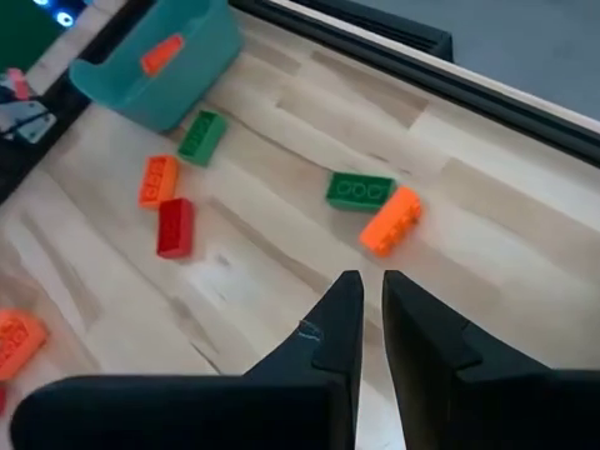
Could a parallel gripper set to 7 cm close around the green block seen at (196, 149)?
yes
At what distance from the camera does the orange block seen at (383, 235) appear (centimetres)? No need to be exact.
Somewhere near 36 cm.
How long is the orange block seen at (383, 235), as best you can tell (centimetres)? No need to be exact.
That's around 6 cm.
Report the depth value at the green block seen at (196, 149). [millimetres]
Maybe 478 mm.
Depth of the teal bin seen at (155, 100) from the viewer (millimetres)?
Close to 477 mm.
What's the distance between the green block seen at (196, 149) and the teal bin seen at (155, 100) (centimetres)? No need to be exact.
It comes to 8 cm.
